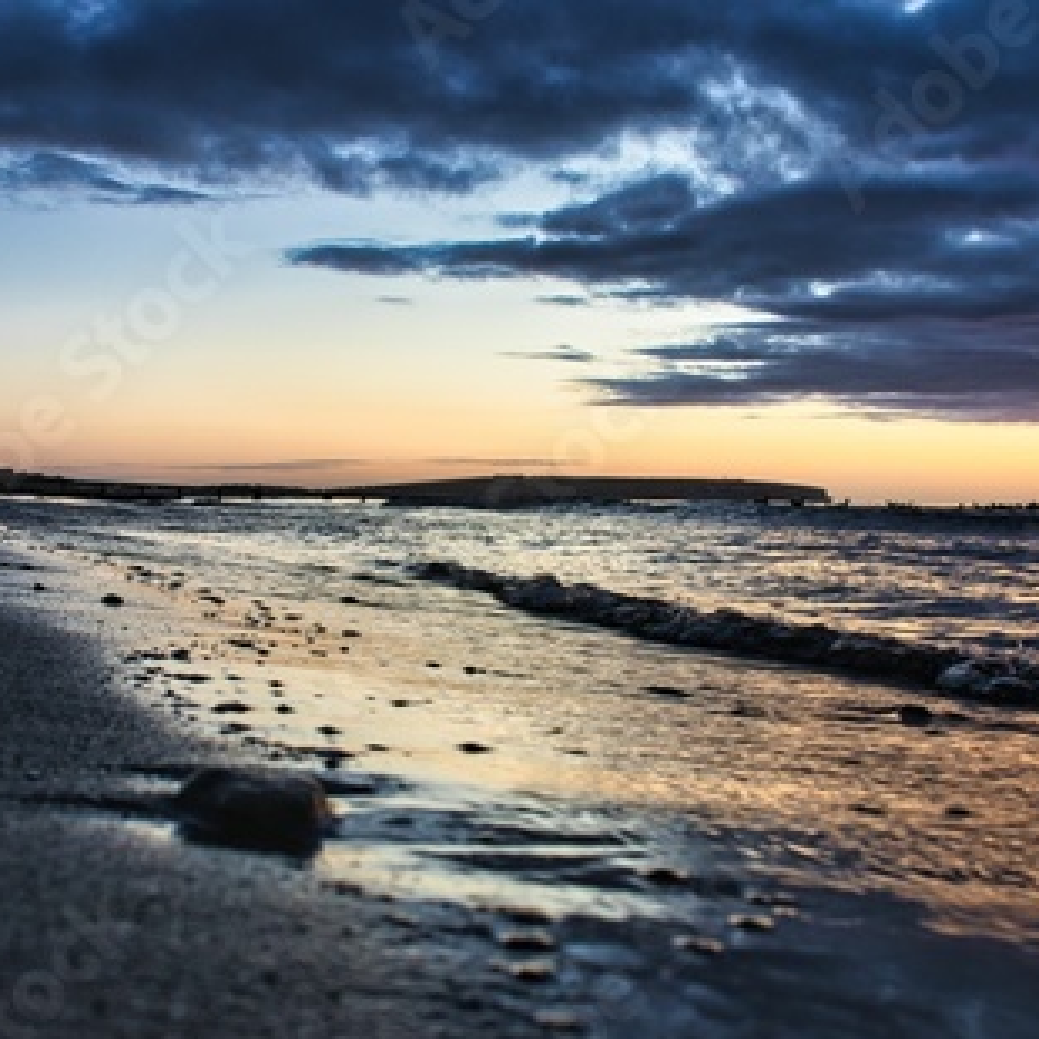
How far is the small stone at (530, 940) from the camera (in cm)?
373.8
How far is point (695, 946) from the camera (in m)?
3.838
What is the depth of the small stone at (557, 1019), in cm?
314.5
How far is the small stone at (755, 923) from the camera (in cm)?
407.6
